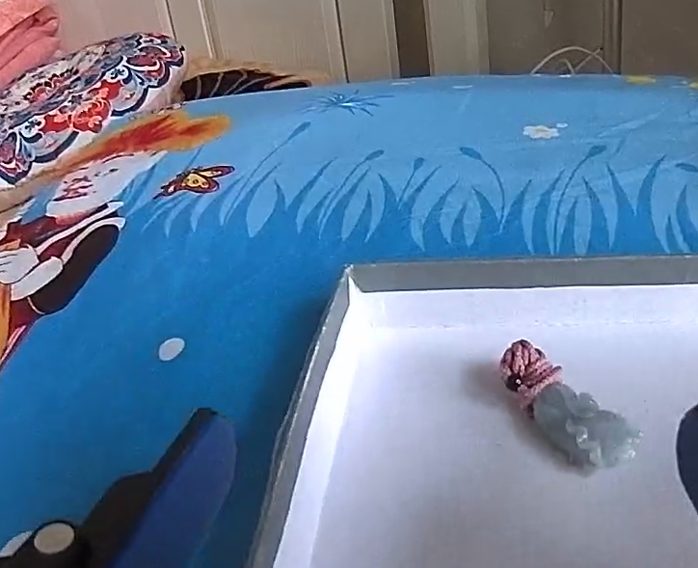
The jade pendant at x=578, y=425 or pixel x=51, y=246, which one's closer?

jade pendant at x=578, y=425

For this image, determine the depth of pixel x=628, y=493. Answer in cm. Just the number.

15.7

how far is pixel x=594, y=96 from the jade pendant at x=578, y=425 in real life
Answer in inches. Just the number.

10.6

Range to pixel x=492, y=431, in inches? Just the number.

7.3

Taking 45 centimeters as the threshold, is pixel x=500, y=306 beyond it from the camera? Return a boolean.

false

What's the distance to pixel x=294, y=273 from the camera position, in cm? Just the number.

27.5

